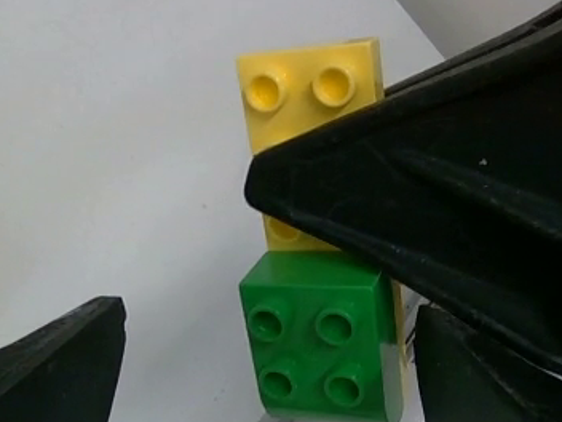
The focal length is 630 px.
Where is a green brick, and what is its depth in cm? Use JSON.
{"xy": [316, 306], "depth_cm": 13.6}
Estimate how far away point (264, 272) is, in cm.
14.4
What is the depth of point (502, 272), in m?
0.129
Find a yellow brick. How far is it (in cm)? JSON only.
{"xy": [296, 90], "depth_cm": 13.8}
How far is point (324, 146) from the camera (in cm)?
13.2
